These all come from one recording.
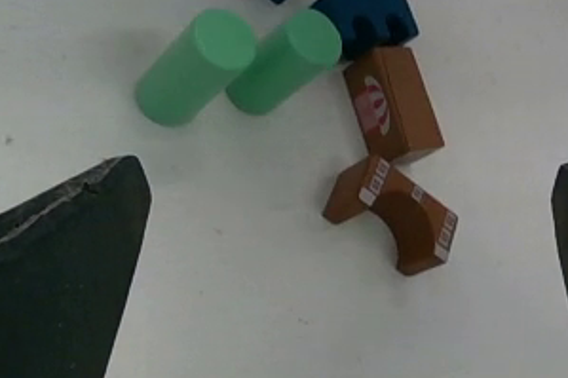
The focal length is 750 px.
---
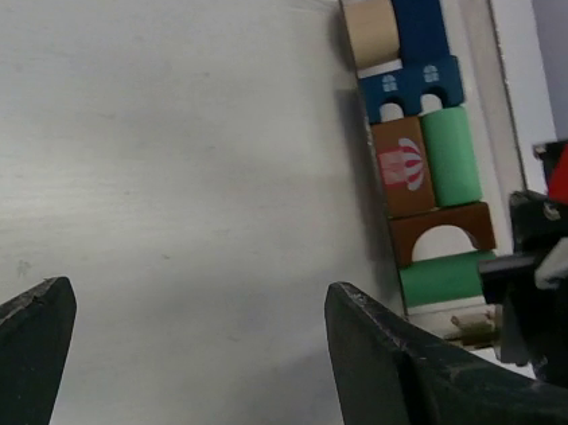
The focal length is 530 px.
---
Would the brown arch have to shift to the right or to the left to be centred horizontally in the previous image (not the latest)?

left

